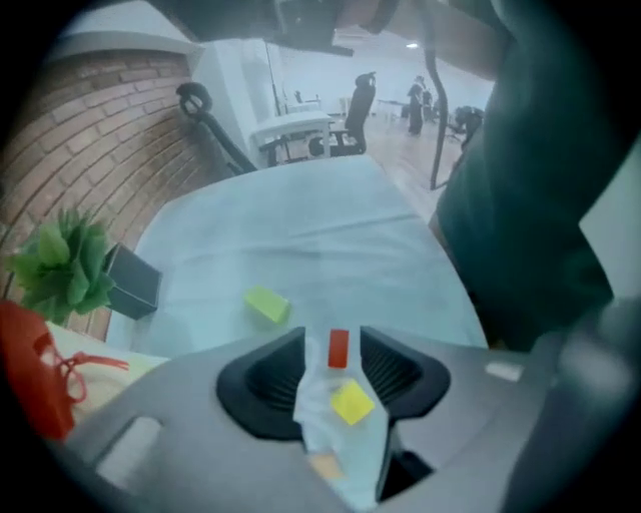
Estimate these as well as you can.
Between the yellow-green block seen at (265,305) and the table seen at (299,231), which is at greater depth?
the table
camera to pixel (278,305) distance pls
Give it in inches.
7.1 inches
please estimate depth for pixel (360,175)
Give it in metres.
0.365 metres
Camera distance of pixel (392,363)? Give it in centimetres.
6.5 centimetres
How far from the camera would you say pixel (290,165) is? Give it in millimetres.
432 millimetres
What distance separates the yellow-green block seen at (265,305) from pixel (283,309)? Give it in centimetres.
2.5 centimetres
